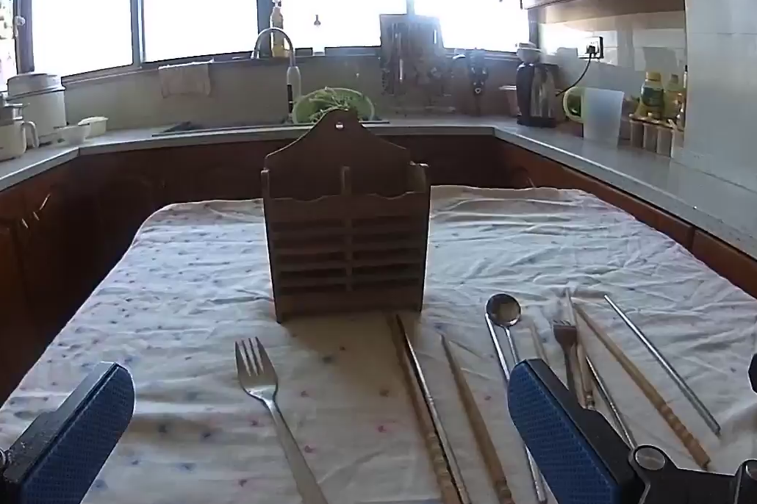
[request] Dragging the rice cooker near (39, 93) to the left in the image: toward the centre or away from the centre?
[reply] away from the centre
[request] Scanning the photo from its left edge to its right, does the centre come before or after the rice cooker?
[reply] after
